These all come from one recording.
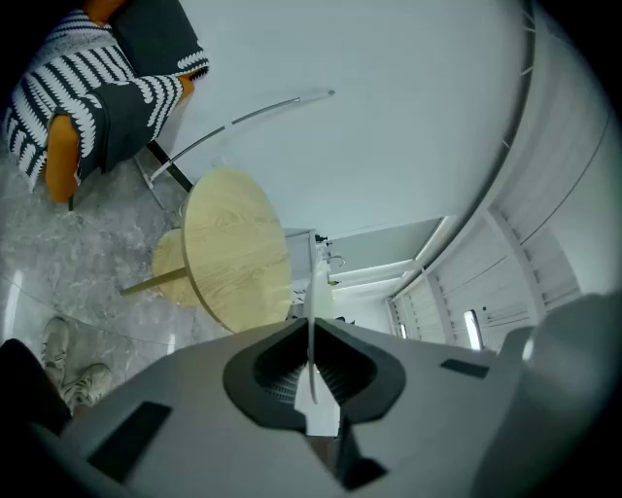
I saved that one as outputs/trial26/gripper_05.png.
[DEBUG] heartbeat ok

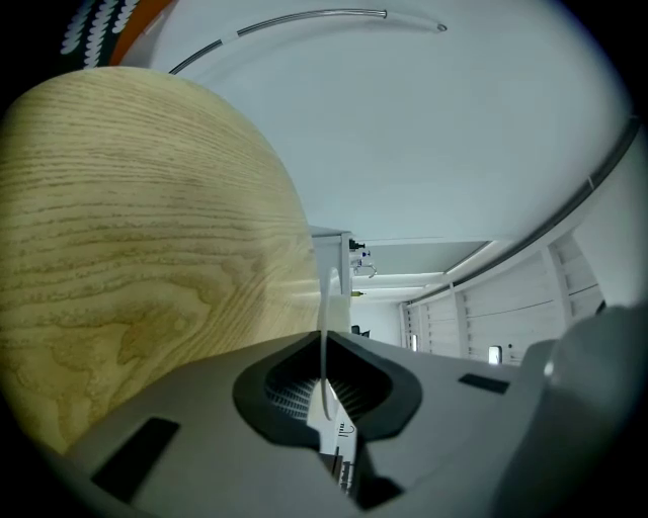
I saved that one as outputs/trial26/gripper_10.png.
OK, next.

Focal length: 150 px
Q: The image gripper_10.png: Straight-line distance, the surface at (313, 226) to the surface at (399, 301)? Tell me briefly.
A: approx 173.2 inches
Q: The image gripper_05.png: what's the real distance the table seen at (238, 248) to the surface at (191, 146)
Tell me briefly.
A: Best guess: 25.7 inches.
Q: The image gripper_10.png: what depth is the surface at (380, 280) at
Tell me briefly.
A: Around 98.2 inches.
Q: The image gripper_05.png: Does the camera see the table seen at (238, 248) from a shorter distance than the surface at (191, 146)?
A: Yes.
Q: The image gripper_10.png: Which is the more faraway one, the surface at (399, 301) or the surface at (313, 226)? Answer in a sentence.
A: I'd go with the surface at (399, 301).
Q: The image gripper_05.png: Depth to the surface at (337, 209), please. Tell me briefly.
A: 45.8 inches or so.
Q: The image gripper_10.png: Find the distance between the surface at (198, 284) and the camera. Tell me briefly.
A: Depth: 3.7 inches.
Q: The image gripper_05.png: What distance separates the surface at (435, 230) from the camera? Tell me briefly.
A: About 68.3 inches.
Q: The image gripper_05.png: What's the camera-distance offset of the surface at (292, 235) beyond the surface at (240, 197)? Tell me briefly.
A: Approximately 37.3 inches.
